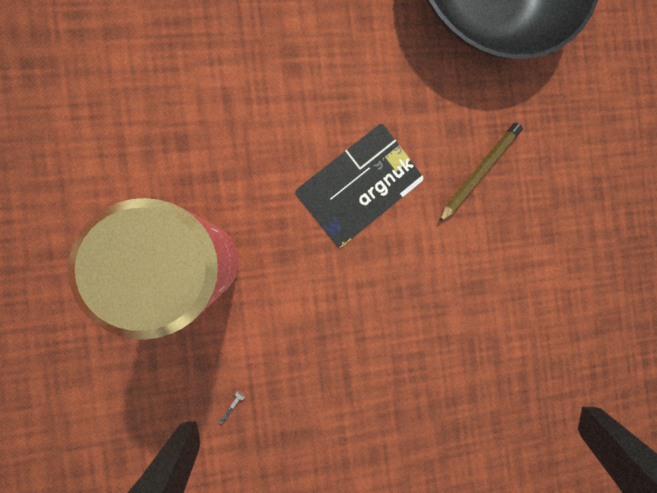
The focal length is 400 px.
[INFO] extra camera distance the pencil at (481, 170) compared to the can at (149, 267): 15.7 cm.
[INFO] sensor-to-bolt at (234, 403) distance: 27.4 cm.
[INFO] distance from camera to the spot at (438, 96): 30.7 cm.
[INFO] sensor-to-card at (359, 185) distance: 29.5 cm.
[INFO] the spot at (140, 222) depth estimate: 14.5 cm.
